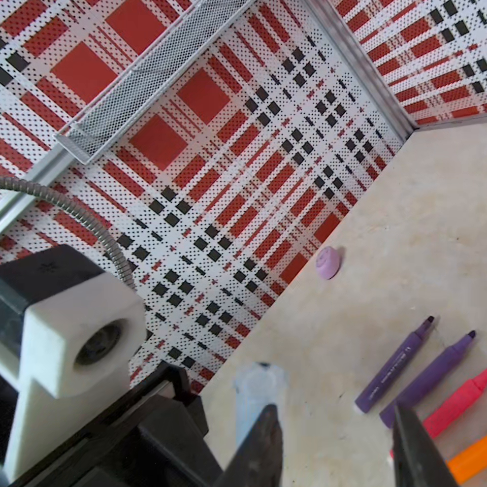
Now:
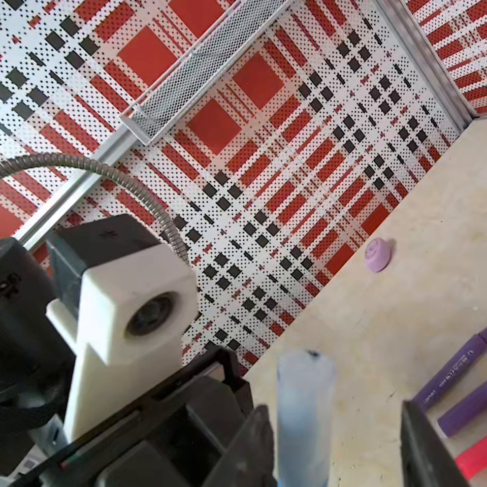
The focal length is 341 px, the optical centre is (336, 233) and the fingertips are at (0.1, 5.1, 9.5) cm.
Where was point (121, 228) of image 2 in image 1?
[61, 259]
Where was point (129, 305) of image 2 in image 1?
[78, 337]
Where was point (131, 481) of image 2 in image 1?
out of view
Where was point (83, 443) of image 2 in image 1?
[28, 479]
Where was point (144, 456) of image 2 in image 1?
[99, 482]
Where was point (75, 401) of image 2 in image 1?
[18, 439]
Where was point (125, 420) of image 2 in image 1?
[73, 449]
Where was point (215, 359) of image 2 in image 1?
[163, 377]
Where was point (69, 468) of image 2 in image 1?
out of view
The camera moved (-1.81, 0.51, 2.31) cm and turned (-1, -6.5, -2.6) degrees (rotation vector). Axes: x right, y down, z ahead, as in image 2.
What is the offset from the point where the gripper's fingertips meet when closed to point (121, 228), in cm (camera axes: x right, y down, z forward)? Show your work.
Same point in image 1: (61, 259)
Lens distortion: small, but non-square pixels can throw off triangulation
Depth by eye ≈ 13.4 cm
Right of the camera = (x − centre x) × depth / focal length = (121 − 336) × 13.4 / 341 = -8.4 cm
Down from the camera = (y − centre y) × depth / focal length = (228 − 233) × 13.4 / 341 = -0.2 cm
From the fingertips = (right, down, depth) − fingertips = (-8.4, -0.2, 13.4) − (0.1, 5.1, 9.5) = (-8.5, -5.3, 3.9) cm
Would the fingertips close on that exact spot? no
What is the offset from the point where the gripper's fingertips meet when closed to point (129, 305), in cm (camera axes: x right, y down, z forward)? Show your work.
Same point in image 1: (78, 337)
Lens distortion: small
Without the rotation = (78, 337) rotated by (1, 6.5, 2.6) degrees = (131, 313)
Disparity in y = 313 − 305 = 8 px, too small to triangulate
Depth by eye ≈ 11.2 cm
Right of the camera ≈ -6.8 cm
Down from the camera ≈ 2.2 cm
From the fingertips = (right, down, depth) − fingertips = (-6.8, 2.2, 11.2) − (0.1, 5.1, 9.5) = (-6.9, -2.9, 1.7) cm
Would the fingertips close on that exact spot? no
